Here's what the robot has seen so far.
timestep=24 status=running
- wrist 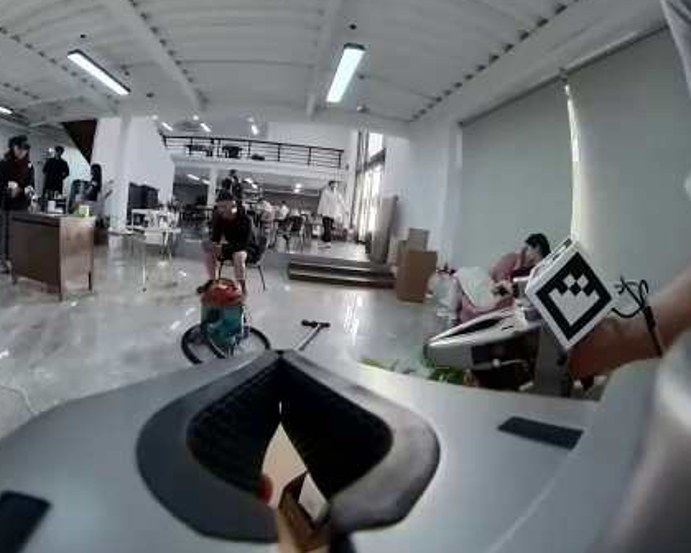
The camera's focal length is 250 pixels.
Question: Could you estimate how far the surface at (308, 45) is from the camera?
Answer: approx. 201 cm

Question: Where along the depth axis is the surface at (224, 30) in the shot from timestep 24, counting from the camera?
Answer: approx. 159 cm

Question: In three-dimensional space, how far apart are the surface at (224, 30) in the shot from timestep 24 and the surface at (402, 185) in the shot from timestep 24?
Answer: approx. 385 cm

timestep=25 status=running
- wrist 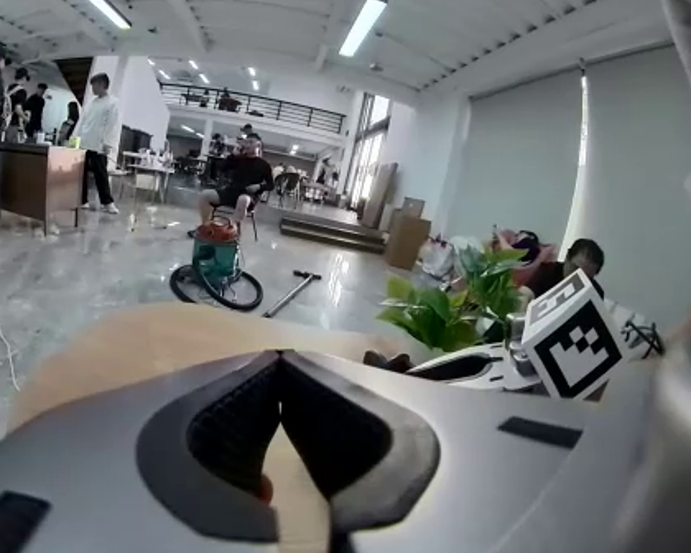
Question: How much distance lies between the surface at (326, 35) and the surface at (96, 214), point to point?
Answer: approx. 361 cm

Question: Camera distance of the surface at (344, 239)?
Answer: approx. 398 cm

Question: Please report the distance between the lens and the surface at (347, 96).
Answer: approx. 435 cm

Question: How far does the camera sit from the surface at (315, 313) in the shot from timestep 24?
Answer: approx. 259 cm

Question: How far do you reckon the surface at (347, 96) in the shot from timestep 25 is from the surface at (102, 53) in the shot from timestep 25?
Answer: approx. 491 cm

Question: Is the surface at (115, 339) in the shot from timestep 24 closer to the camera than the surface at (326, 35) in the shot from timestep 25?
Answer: yes

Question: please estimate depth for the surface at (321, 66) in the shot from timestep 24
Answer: approx. 228 cm

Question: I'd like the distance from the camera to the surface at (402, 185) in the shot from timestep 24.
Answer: approx. 462 cm

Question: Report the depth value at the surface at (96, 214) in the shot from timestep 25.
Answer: approx. 184 cm

